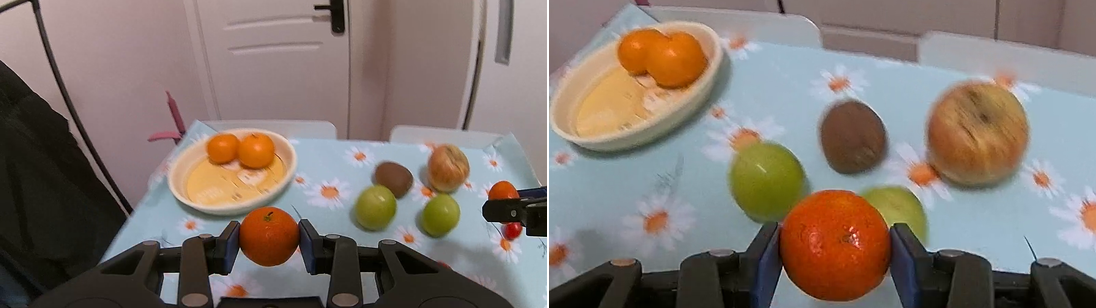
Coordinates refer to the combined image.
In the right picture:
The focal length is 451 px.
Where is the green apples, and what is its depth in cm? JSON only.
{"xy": [766, 181], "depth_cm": 28.8}
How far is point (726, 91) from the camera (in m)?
0.439
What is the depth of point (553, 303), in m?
0.069
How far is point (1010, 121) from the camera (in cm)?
27.8
